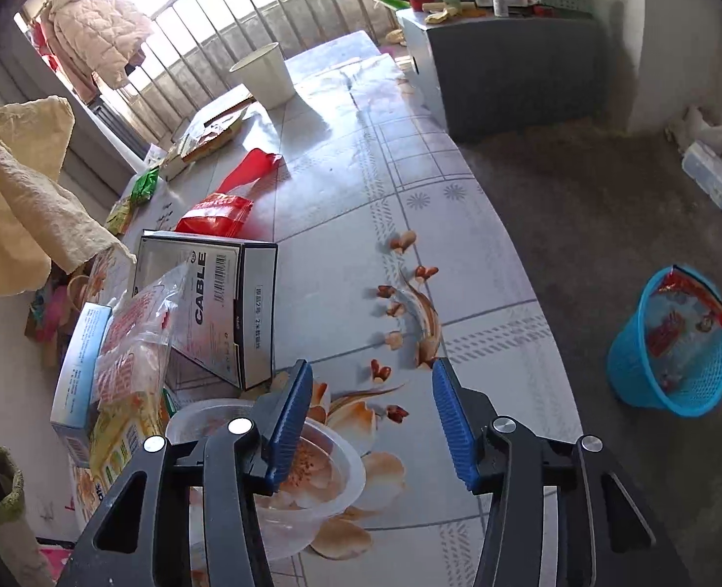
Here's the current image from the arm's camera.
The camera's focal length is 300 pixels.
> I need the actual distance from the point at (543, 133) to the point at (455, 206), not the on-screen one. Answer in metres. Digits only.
0.902
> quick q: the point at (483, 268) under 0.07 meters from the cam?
no
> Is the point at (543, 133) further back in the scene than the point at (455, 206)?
yes
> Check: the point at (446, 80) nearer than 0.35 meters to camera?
no
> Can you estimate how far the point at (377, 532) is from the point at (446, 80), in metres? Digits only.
0.915
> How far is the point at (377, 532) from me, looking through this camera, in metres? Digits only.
0.119
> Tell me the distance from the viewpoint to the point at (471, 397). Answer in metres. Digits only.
0.088
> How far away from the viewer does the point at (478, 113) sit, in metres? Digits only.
0.749
